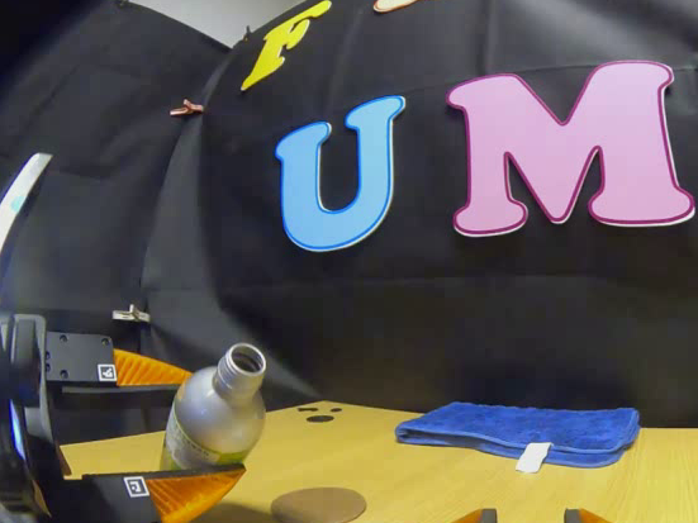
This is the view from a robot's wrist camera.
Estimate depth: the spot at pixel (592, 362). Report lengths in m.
approximately 0.519 meters
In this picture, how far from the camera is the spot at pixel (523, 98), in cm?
approximately 58.7 centimeters
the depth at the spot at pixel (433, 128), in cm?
approximately 70.3 centimeters
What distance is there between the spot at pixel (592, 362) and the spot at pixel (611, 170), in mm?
approximately 344 millimeters
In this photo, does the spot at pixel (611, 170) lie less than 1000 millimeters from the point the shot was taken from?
yes
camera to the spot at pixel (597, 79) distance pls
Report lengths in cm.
approximately 50.4 centimeters
